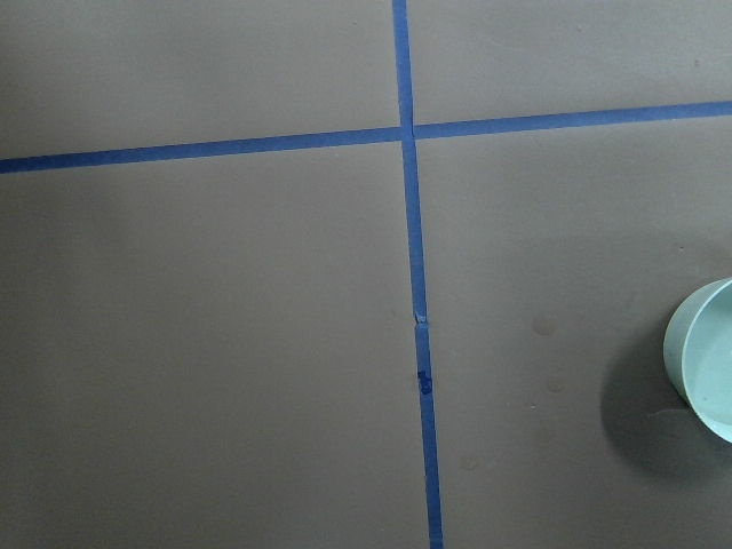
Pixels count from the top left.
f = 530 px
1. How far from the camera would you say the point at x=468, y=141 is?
roughly 14.7 in
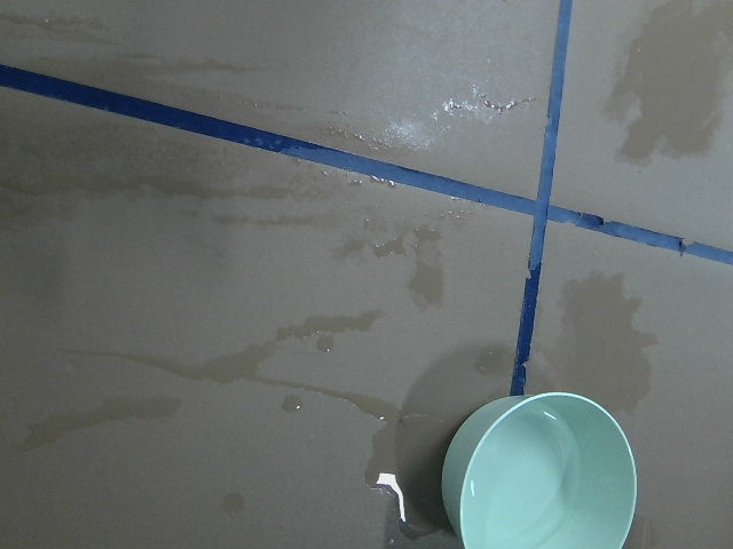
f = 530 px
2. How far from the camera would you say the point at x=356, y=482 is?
roughly 12.1 in
